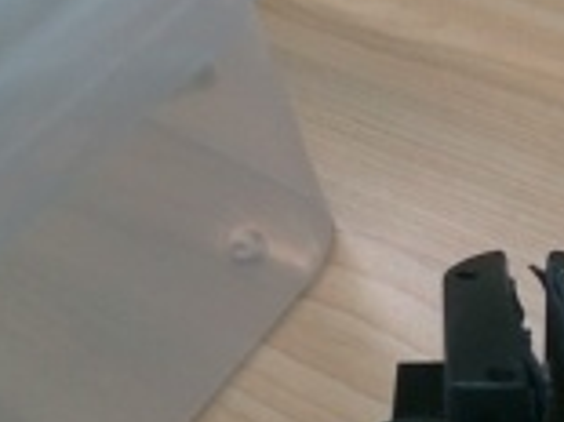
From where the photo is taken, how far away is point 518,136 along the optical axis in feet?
0.83

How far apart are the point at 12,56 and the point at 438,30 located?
18.6 centimetres

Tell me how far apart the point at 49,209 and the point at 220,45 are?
0.05 m

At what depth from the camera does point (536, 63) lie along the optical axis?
272 millimetres

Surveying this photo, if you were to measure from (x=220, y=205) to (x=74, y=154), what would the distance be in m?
0.05

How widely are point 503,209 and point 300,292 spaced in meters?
0.07

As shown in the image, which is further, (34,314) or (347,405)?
(347,405)

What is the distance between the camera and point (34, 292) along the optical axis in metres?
0.17

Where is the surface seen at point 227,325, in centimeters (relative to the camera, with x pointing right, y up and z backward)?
(-1.3, -3.1, -21.8)

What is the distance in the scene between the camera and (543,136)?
251 mm

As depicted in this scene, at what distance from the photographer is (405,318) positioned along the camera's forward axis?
223mm

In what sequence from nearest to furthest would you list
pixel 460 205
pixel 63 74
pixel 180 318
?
pixel 63 74
pixel 180 318
pixel 460 205

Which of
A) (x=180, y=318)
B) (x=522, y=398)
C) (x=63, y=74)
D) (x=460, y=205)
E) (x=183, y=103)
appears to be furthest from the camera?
(x=460, y=205)

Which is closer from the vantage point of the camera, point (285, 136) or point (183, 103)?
point (183, 103)

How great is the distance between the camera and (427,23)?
30.3 centimetres

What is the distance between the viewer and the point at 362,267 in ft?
0.79

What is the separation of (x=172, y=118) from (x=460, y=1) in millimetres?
169

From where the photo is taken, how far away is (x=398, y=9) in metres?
0.31

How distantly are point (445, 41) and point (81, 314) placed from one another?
0.575ft

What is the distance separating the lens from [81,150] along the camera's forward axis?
0.530 ft

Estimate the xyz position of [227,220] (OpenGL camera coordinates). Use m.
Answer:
(-0.012, -0.002, -0.202)

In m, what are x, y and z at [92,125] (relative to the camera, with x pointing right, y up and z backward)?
(-0.034, 0.016, -0.161)
